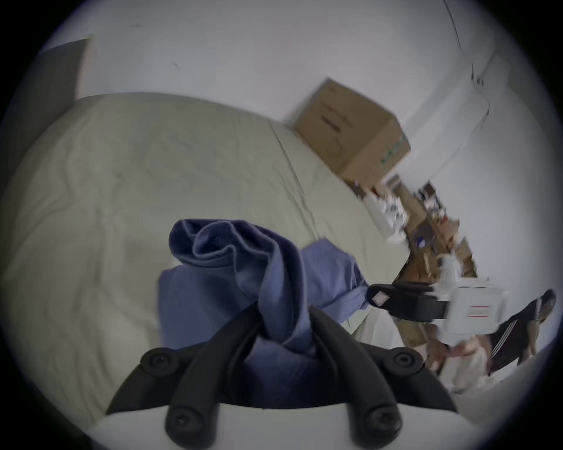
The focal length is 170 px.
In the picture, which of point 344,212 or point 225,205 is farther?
point 344,212

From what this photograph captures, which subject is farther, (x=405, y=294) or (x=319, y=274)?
(x=319, y=274)

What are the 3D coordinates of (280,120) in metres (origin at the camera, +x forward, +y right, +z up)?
(1.069, -0.008, 0.772)

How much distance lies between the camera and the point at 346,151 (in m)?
0.823

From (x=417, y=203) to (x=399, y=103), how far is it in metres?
1.143

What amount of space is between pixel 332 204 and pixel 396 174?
8.532ft

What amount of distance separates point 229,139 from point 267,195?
11.02 inches

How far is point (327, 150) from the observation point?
0.912m

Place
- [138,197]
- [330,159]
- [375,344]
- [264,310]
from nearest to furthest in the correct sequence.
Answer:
[264,310]
[138,197]
[375,344]
[330,159]

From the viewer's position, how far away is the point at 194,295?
0.192 m

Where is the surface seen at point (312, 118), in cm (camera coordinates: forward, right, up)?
(97.6, 20.6, 72.9)

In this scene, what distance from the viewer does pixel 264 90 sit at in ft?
2.674

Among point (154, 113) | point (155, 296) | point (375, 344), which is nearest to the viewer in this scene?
point (155, 296)

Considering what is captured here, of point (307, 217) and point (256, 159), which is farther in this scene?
point (256, 159)

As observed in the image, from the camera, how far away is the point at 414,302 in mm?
157

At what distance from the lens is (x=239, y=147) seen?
0.510 m

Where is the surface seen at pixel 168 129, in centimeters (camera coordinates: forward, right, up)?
(37.8, -34.7, 29.5)

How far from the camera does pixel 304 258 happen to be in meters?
0.343

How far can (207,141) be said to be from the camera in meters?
0.441

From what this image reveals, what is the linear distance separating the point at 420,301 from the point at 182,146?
58.3 centimetres

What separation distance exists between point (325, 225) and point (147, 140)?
56.3 centimetres

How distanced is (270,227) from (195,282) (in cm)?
19.8

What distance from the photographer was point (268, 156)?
1.885 feet
